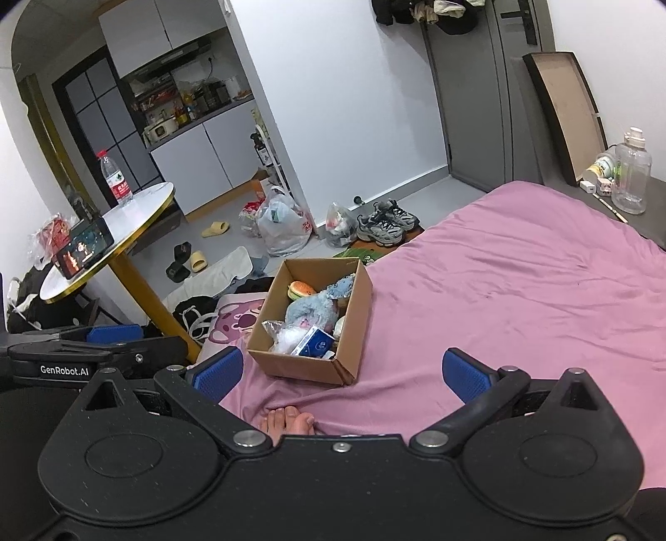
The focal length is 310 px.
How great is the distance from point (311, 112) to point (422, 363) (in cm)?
125.7

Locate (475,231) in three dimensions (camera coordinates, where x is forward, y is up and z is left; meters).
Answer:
(0.638, 0.095, -0.295)

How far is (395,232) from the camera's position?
1.407 m

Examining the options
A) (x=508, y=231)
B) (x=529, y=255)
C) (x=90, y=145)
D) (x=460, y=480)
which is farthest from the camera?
(x=90, y=145)

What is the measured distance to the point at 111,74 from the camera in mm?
1776

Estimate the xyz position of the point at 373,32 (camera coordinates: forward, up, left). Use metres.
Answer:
(1.178, 1.186, -0.159)

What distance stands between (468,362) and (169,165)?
263.8cm

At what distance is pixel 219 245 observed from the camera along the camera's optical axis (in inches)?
76.96

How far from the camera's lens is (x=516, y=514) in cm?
3.2

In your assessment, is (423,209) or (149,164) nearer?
(423,209)

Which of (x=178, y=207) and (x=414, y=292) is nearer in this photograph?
(x=414, y=292)

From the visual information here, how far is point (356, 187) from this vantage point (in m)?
1.607

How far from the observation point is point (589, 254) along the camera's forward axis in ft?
1.573

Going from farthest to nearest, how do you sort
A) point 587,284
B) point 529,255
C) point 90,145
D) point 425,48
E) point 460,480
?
point 90,145, point 425,48, point 529,255, point 587,284, point 460,480

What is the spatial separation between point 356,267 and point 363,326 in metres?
0.108

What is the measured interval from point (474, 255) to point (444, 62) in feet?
4.313

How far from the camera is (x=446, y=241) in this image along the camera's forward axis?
64.2cm

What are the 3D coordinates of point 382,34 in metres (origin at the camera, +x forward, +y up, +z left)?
(1.198, 1.194, -0.207)

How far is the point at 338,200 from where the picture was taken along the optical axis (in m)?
1.607

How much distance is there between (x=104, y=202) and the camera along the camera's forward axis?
2346mm

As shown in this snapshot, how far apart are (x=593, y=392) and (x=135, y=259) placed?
2.978 metres

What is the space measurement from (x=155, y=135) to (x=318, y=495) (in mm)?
2682
